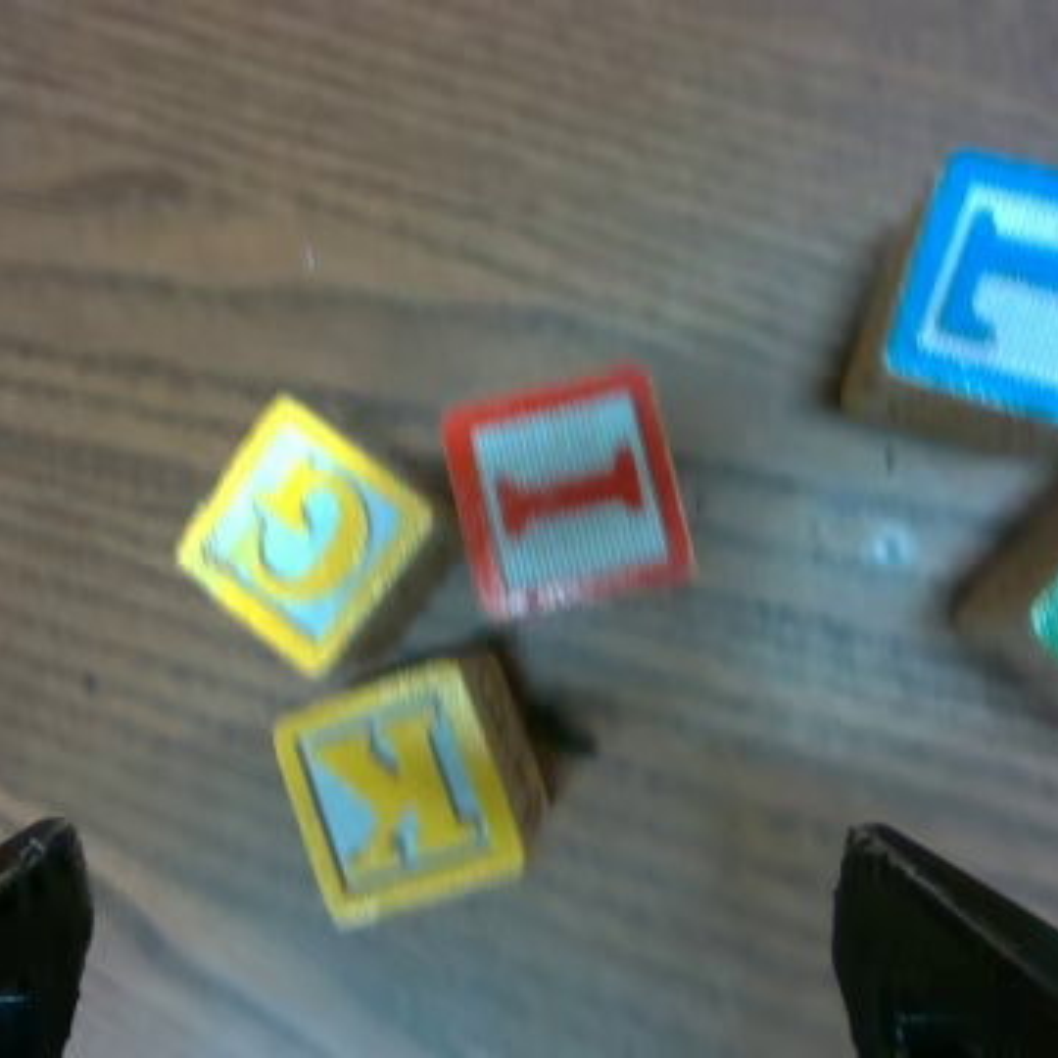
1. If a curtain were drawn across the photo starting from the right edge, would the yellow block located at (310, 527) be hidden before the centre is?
no
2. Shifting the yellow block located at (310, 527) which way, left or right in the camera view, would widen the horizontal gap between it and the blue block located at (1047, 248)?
left
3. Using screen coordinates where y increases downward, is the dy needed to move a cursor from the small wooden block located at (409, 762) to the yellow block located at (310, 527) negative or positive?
negative
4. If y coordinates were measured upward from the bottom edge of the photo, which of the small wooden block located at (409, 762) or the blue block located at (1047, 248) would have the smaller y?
the small wooden block
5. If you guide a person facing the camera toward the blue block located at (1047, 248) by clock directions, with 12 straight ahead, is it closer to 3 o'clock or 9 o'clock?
9 o'clock
